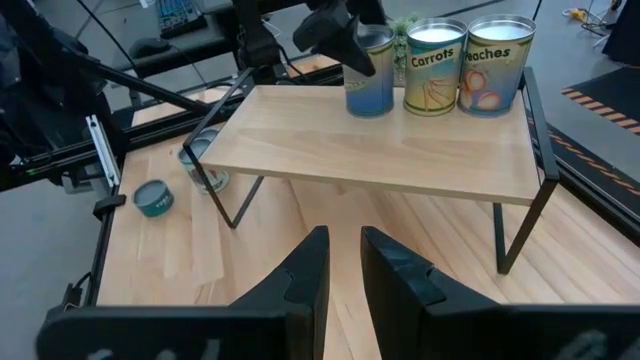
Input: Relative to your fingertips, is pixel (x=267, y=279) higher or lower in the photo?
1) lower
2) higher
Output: 1
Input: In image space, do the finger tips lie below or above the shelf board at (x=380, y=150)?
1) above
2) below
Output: 2
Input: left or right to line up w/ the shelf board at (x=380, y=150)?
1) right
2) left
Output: 1
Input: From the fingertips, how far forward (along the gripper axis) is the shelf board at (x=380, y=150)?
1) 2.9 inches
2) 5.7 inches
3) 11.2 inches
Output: 3
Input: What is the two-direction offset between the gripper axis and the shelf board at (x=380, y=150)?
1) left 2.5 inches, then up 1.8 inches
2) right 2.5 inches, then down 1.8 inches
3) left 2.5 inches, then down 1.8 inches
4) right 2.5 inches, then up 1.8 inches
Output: 2
